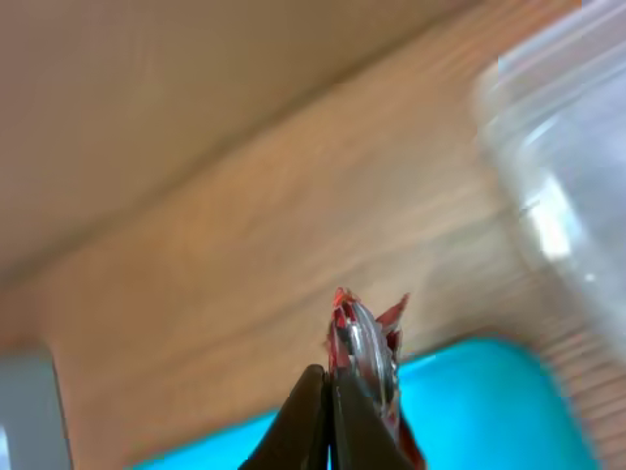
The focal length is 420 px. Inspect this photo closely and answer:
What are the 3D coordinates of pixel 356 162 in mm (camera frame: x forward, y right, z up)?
(362, 38, 62)

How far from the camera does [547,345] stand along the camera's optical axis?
290 mm

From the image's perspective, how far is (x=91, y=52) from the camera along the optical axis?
246 millimetres

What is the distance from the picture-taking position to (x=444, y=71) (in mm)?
343

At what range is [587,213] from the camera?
0.285 metres

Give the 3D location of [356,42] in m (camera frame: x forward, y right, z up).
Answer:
(0.335, 0.035, 0.154)

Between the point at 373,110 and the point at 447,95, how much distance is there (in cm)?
6.2

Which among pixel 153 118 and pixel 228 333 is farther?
pixel 228 333

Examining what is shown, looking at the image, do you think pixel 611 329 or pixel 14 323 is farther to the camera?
pixel 14 323

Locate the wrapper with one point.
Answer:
[365,342]

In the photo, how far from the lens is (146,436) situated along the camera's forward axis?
1.331 feet

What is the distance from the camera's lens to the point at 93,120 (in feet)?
0.983

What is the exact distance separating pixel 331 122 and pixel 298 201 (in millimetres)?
77

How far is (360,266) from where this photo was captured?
349 mm

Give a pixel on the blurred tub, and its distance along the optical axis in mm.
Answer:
(625, 195), 278 mm

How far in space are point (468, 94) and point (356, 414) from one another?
1.056 feet

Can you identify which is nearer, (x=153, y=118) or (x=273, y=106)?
(x=153, y=118)

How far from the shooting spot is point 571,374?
0.925 ft

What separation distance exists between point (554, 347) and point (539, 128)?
15.7cm
